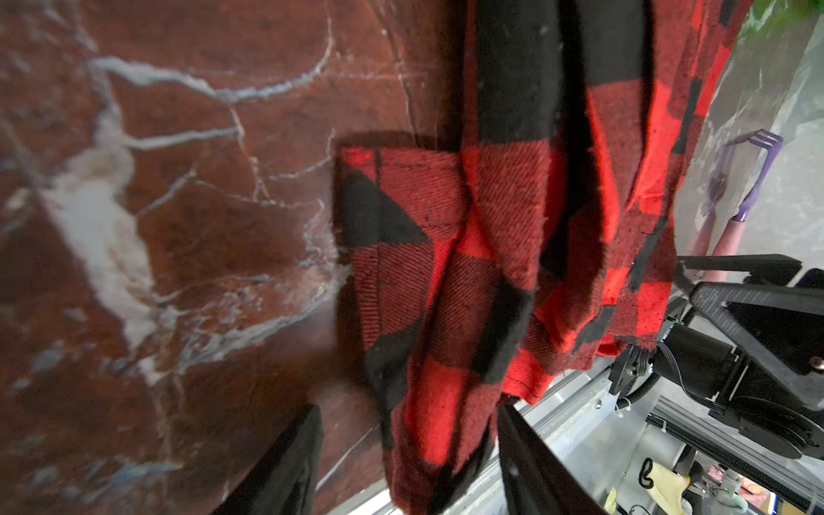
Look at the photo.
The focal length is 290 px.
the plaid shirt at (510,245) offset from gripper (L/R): 3 centimetres to the right
